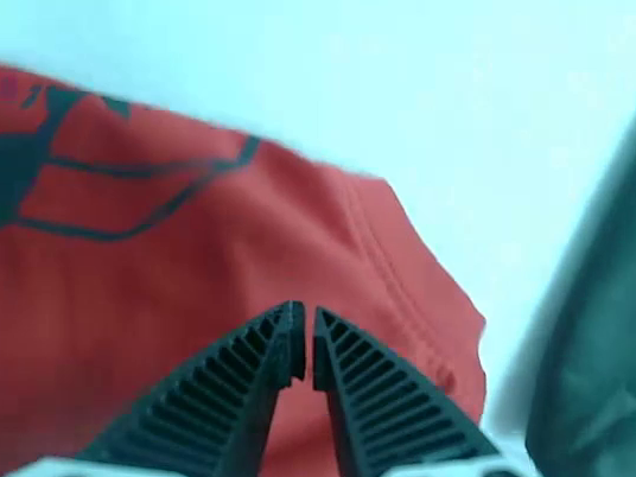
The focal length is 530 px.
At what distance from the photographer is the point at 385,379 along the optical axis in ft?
0.326

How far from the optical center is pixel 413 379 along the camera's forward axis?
0.325ft

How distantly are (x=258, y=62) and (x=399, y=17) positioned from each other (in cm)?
5.1

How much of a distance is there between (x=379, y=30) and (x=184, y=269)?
10.4 cm

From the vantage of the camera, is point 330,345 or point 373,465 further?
point 330,345

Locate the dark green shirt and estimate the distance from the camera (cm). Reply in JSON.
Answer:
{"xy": [630, 351], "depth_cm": 16.6}

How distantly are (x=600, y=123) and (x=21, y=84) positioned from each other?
0.192 m

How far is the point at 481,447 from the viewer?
3.26 inches

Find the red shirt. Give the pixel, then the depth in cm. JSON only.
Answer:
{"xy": [120, 267], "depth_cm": 16.7}

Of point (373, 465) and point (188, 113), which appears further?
point (188, 113)

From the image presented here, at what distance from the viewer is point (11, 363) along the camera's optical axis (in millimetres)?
166

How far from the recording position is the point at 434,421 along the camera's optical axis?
0.088 metres

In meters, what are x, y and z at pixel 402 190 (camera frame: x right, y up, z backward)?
(0.029, 0.016, -0.182)

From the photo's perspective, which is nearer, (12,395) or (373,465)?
(373,465)

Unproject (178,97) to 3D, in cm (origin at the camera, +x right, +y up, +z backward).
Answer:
(-4.6, 4.7, -18.1)

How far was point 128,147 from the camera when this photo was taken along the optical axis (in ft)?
0.545

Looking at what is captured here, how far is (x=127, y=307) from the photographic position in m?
0.166

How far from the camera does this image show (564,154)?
0.605 ft

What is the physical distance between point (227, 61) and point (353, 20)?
0.148ft
